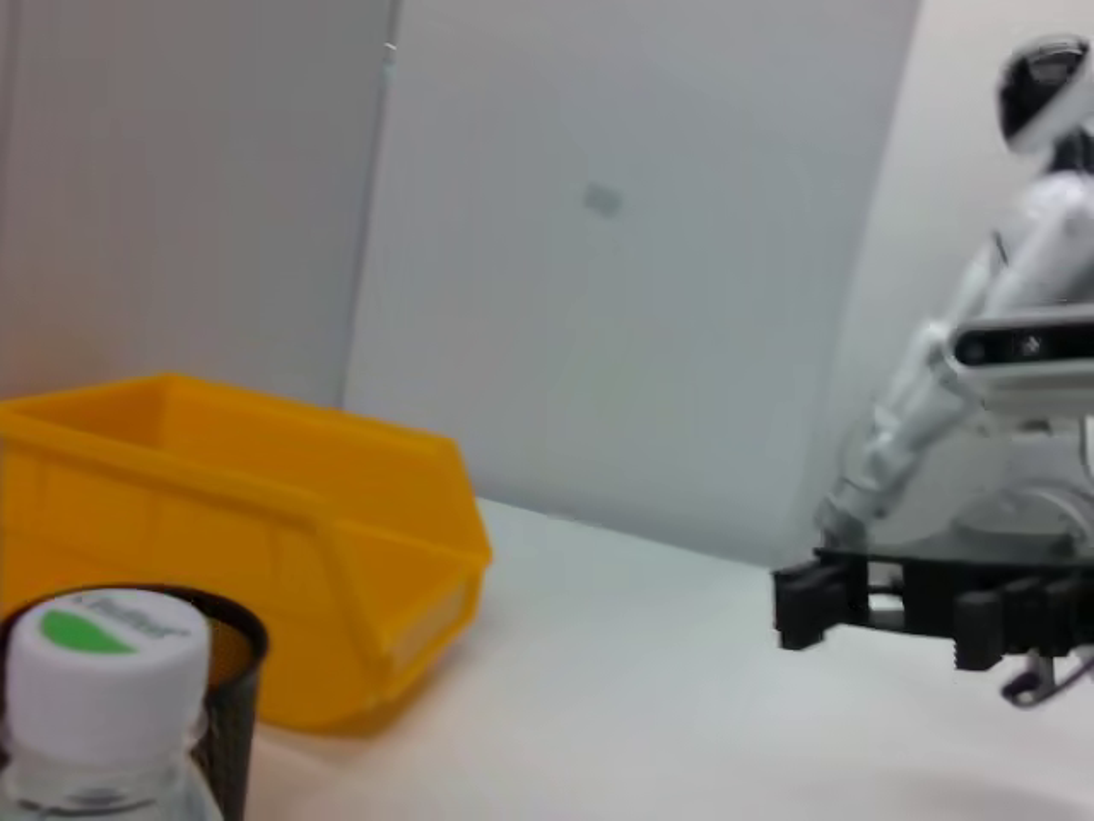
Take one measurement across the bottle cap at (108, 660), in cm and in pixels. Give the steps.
Physical size ~ 3.2 cm
Edge pixels: (108, 590), (108, 765)
Size in the image = 765 - 590 = 175 px
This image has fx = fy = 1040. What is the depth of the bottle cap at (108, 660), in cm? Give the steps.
Distance = focal length * physical size / size in the image = 1040 * 3.2 / 175 = 19.0 cm
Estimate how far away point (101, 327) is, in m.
0.584
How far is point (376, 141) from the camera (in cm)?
85.9
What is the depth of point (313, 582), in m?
0.449
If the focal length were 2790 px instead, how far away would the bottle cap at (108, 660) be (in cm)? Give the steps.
Distance = focal length * physical size / size in the image = 2790 * 3.2 / 175 = 51.0 cm
